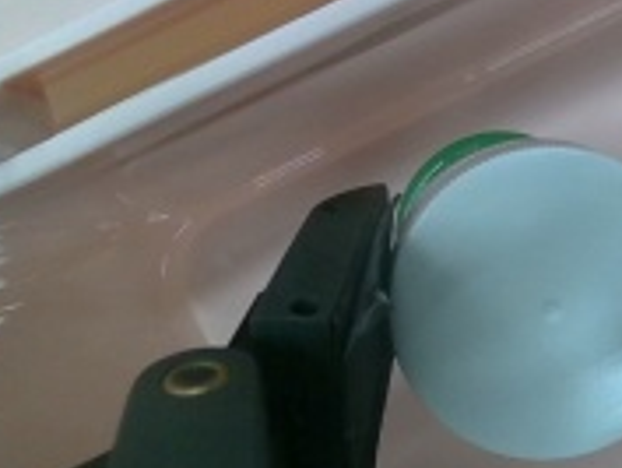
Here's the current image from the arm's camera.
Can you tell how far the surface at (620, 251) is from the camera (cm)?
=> That's 8.9cm.
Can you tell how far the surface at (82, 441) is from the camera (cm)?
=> That's 15.1cm.
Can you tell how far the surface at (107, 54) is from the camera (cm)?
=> That's 9.8cm.
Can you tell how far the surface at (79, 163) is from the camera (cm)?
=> That's 9.0cm.
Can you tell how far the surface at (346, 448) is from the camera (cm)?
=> That's 7.9cm.
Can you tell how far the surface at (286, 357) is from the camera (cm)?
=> That's 7.7cm.
